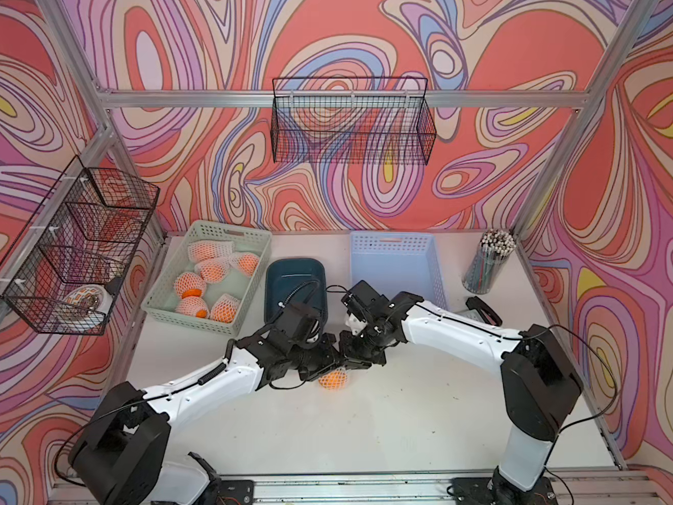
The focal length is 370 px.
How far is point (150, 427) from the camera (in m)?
0.423
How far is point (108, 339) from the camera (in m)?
0.980
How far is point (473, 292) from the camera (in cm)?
107.2
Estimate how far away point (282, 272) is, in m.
1.072
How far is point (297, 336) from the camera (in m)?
0.669
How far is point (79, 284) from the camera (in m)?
0.760
